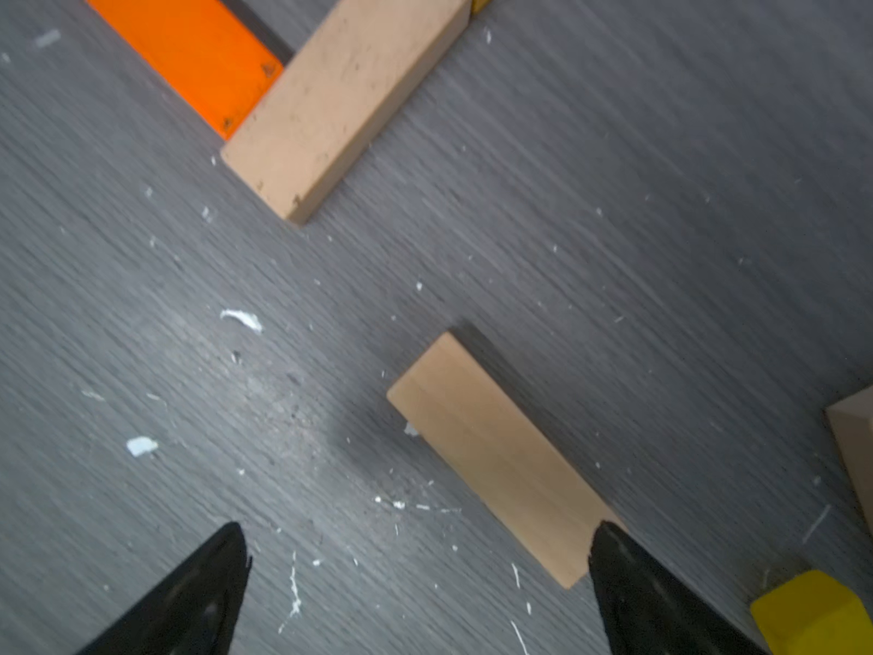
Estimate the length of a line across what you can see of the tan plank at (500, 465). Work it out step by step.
Real size ≈ 2.9 cm
Endpoints: (474, 490), (539, 431)
Size in pixels = √((539 - 474)² + (490 - 431)²) = 88 px
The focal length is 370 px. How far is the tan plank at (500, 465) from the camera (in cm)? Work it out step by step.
Depth = focal length · real size / size in pixels = 370 · 2.9 / 88 = 12.2 cm
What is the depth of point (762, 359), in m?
0.131
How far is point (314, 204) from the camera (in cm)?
12.8
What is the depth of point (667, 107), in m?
0.126
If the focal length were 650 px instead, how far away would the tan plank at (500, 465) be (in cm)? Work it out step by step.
Depth = focal length · real size / size in pixels = 650 · 2.9 / 88 = 21.4 cm
